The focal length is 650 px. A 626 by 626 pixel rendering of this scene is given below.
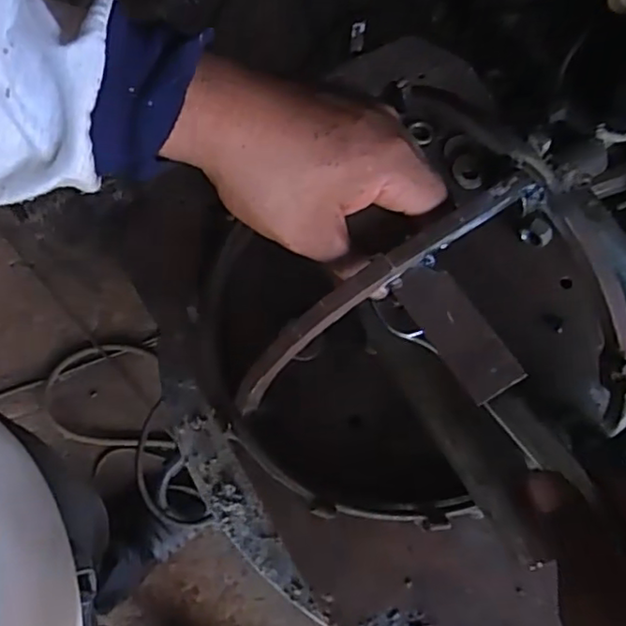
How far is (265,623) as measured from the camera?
42.91 inches

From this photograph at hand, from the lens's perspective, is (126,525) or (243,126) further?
(126,525)

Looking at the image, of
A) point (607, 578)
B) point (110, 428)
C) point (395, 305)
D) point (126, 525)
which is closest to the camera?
point (607, 578)

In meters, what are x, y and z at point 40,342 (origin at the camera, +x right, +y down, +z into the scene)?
(-0.526, 0.057, 1.256)

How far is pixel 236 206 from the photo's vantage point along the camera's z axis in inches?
11.41

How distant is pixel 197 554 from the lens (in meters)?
1.128

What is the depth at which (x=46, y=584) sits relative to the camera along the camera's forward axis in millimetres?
271

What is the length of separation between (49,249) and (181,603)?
2.385ft

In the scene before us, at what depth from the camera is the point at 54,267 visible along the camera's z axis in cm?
130.3

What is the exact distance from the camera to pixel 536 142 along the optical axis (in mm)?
307

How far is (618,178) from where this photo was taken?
1.511 ft

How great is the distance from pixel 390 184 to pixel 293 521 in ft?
0.628

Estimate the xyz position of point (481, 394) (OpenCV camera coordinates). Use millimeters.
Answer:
(75, 36, 289)

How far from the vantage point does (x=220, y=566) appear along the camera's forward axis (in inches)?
43.93

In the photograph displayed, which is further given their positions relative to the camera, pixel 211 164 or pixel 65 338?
pixel 65 338

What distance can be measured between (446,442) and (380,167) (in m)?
0.142

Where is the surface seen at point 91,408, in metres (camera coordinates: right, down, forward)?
(-0.412, 0.177, 1.209)

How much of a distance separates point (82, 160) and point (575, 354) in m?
0.302

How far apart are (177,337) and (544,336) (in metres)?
0.228

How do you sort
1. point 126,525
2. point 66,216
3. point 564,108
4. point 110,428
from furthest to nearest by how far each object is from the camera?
point 110,428 > point 126,525 > point 564,108 > point 66,216

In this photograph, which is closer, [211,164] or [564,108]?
[211,164]

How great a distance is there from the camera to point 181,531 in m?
1.106

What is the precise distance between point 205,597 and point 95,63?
1.037 meters
